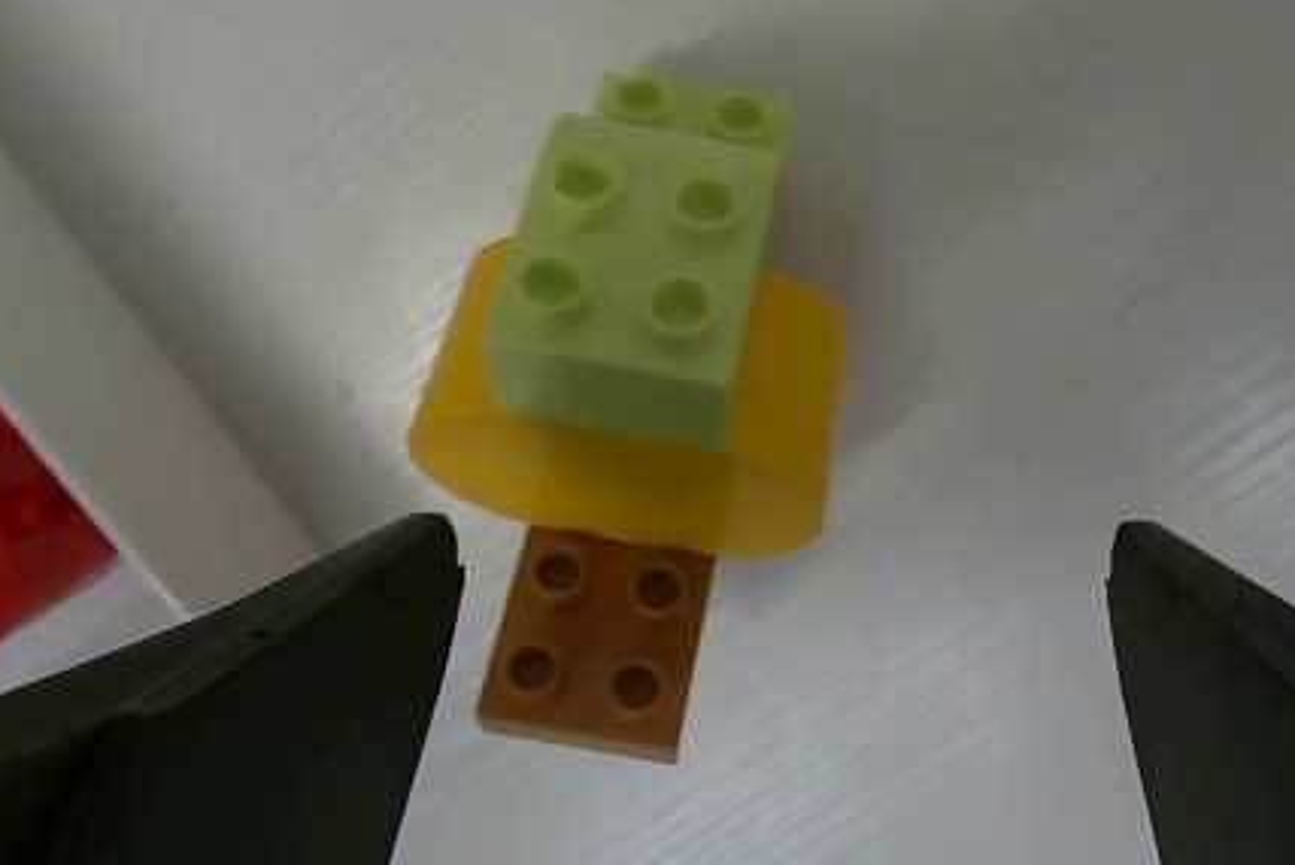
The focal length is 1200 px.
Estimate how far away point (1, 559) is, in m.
0.193
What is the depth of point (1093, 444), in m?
0.220
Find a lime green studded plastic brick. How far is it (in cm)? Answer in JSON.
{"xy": [620, 314], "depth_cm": 15.1}
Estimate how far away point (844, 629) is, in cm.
22.9
